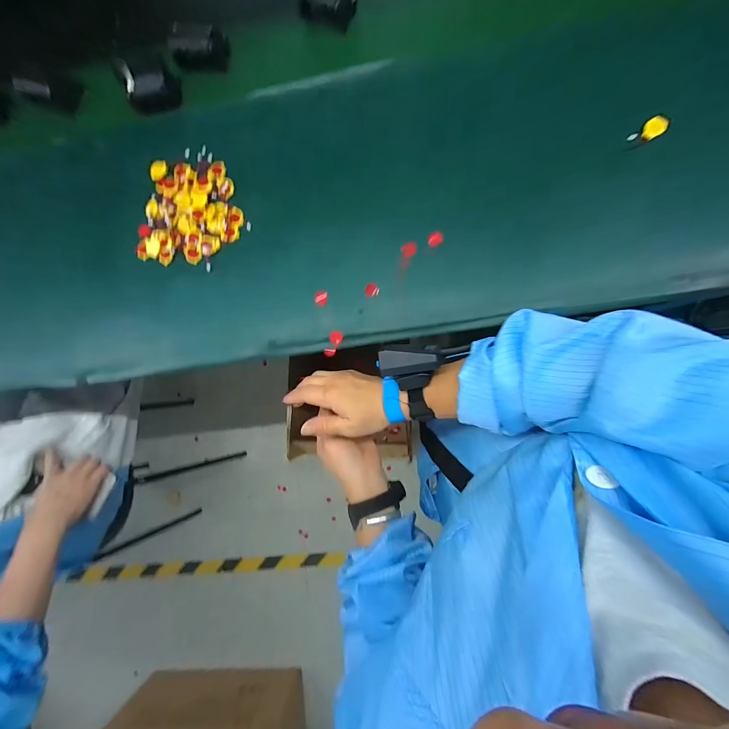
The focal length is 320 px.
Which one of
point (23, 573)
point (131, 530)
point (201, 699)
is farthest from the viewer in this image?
point (201, 699)

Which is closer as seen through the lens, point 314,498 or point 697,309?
point 697,309

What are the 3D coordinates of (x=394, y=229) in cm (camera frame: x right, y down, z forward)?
(3.8, -17.1, 40.5)

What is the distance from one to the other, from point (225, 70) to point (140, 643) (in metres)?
2.004

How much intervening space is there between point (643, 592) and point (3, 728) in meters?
0.711

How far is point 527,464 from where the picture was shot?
0.268 meters

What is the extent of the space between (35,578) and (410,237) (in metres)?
0.716

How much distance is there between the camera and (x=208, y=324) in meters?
0.432

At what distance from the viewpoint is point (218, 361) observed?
428mm

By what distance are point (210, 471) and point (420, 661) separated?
111.8 centimetres

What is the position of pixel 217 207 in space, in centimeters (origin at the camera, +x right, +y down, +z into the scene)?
(-19.4, -20.7, 42.2)

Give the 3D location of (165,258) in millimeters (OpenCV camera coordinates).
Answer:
(-266, -141, 428)

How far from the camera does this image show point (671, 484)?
0.182 metres

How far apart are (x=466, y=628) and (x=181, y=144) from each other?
2.025 feet

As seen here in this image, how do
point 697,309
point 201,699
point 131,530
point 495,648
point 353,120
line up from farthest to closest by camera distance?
point 201,699, point 131,530, point 697,309, point 353,120, point 495,648

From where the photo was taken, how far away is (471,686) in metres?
0.191

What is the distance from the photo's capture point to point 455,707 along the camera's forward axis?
0.189 metres

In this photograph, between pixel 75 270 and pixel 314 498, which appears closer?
pixel 75 270

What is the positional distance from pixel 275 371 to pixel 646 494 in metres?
1.098

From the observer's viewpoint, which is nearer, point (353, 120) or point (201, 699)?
point (353, 120)

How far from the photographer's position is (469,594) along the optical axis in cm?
22.8

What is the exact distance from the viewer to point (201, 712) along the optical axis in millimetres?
1197

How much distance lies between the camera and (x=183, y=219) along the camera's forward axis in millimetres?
422
